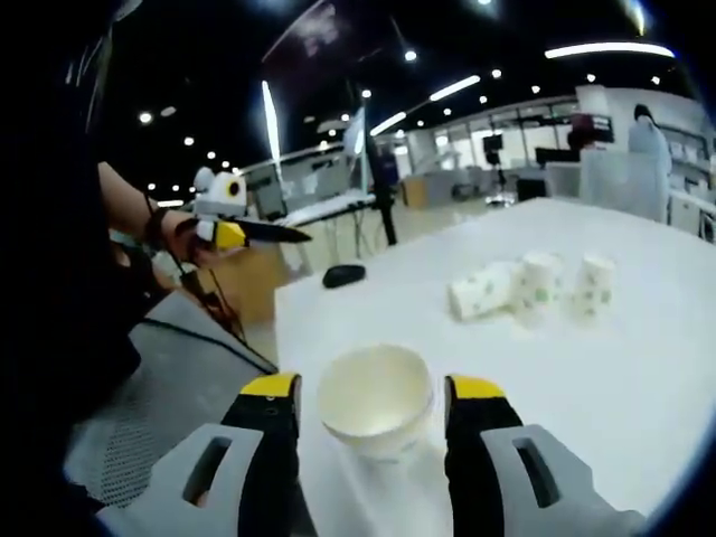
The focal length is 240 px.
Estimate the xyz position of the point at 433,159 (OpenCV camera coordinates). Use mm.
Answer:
(1547, -2751, 5200)

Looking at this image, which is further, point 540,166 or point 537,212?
point 540,166

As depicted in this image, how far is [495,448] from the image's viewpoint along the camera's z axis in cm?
4.9

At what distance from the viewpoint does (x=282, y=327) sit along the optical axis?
0.39 metres

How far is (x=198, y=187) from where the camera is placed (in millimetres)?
275

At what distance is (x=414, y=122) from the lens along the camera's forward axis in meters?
5.01

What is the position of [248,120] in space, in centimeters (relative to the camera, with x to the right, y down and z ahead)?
(-225.2, -282.5, 332.9)

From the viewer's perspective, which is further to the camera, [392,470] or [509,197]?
[509,197]

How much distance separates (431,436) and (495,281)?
0.20m

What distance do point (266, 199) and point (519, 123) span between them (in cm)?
684.9

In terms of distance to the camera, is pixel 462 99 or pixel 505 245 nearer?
pixel 505 245

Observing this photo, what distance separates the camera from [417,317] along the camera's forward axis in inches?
13.25

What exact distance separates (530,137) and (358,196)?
6159 mm

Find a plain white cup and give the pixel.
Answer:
(375, 411)

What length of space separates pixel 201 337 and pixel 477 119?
21.660 ft

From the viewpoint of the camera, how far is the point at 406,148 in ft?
16.76

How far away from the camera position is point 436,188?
16.673 feet

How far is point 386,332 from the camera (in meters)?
0.32
